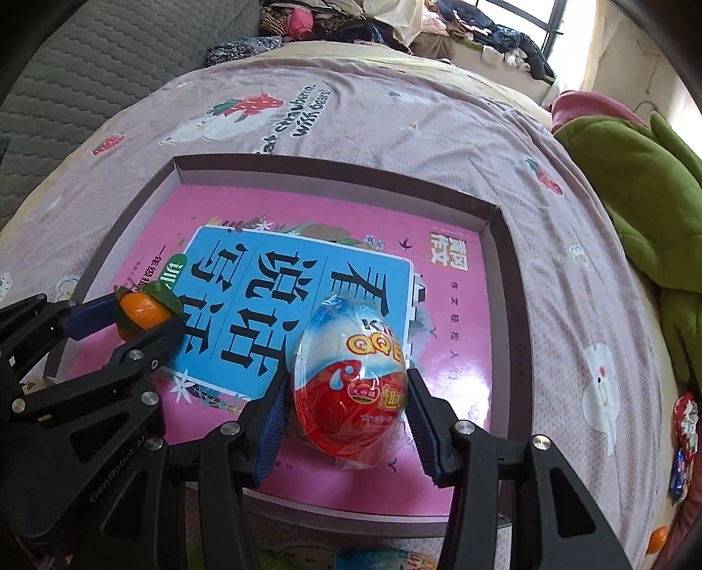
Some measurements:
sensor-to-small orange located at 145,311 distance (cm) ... 11.3
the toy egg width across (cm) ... 4.4
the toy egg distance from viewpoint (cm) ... 9.1
